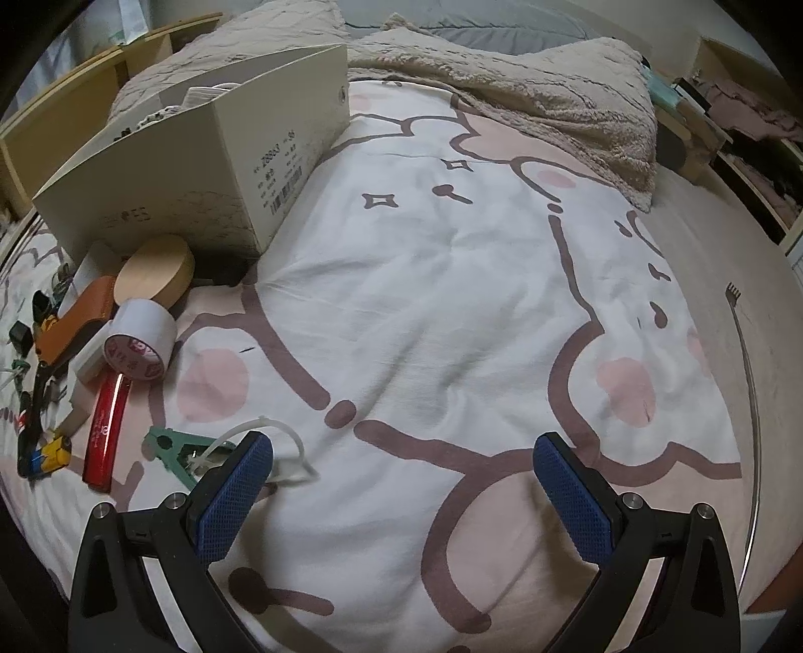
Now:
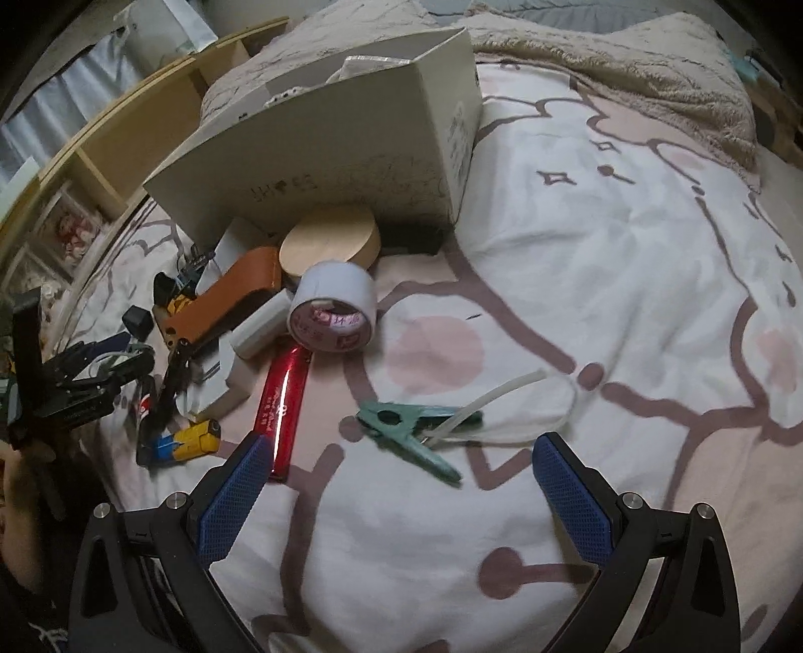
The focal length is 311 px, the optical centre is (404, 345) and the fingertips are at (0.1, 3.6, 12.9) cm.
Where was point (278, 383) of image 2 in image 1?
[104, 405]
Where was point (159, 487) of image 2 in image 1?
[36, 497]
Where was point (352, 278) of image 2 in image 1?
[149, 315]
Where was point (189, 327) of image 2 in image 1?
[50, 349]
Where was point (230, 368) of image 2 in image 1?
[72, 391]
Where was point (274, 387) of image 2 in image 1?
[101, 409]
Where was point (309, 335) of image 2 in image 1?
[125, 364]
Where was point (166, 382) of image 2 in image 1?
[33, 399]
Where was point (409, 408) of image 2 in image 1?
[181, 435]
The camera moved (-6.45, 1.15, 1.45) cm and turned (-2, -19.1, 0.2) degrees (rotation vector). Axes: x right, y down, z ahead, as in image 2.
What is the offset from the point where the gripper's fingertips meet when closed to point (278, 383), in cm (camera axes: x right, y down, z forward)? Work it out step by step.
Same point in image 1: (104, 405)
Lens distortion: too large to triangulate
Depth by eye ≈ 15.8 cm
Right of the camera ≈ -6.8 cm
Down from the camera ≈ 2.0 cm
Offset = (right, down, depth) - fingertips = (-6.8, 2.0, 15.8) - (0.1, 3.6, 12.9) = (-6.9, -1.6, 2.9) cm
Between the fingers? no
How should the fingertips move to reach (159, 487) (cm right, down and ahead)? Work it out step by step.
Same point in image 1: (36, 497)
Lens distortion: too large to triangulate
Depth by eye ≈ 14.7 cm
Right of the camera ≈ -16.9 cm
Down from the camera ≈ 9.8 cm
Offset = (right, down, depth) - fingertips = (-16.9, 9.8, 14.7) - (0.1, 3.6, 12.9) = (-17.0, 6.2, 1.8) cm
Between the fingers? no
